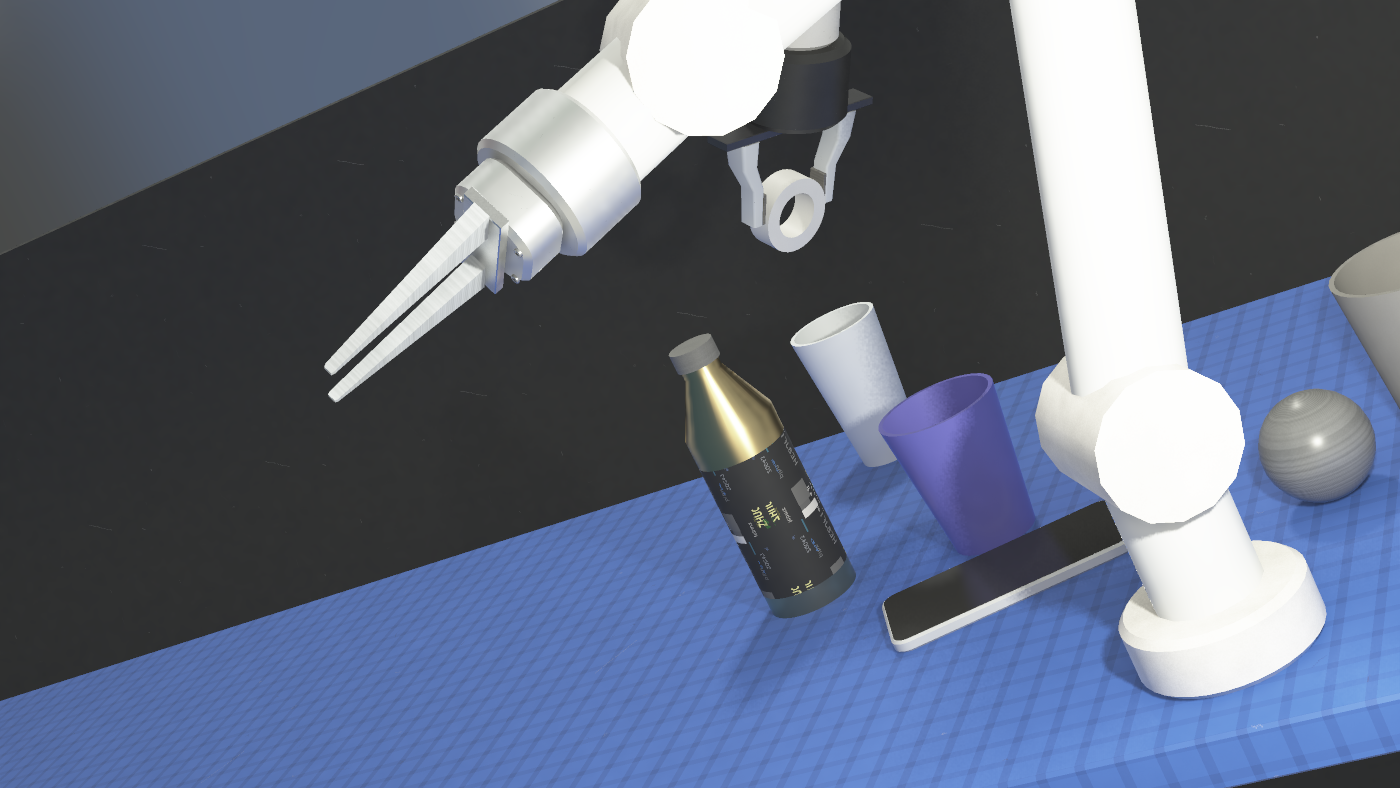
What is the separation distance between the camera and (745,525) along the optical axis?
1396 millimetres

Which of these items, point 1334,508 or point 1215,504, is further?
point 1334,508

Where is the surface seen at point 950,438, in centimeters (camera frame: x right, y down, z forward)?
(15.3, 2.7, 133.1)

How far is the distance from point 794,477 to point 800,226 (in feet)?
0.640

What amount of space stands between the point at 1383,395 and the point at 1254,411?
0.091 metres

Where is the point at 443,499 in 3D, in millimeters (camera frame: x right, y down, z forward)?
(-264, 109, 2251)

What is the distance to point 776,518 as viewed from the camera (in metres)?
1.389

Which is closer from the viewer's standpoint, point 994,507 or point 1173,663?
point 1173,663

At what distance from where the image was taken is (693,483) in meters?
1.762

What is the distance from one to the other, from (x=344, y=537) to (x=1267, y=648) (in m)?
1.412

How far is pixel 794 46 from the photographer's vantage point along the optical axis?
1.396 meters

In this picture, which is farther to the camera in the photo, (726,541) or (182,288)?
(182,288)

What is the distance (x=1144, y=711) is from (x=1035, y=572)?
19.9cm

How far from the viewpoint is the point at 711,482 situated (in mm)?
1396

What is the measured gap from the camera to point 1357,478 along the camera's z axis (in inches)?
46.81

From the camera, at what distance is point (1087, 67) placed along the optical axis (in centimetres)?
101.0

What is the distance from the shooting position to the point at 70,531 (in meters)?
2.436
